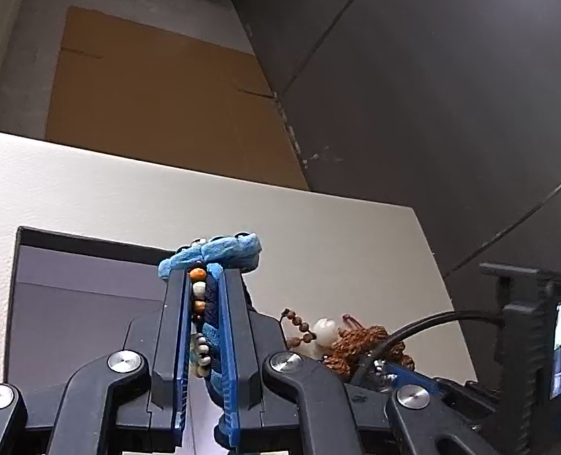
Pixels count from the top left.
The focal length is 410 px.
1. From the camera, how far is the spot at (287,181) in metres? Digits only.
1.097
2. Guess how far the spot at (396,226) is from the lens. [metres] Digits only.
0.417
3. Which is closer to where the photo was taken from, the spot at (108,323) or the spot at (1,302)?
spot at (1,302)
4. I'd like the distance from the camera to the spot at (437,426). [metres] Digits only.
0.067
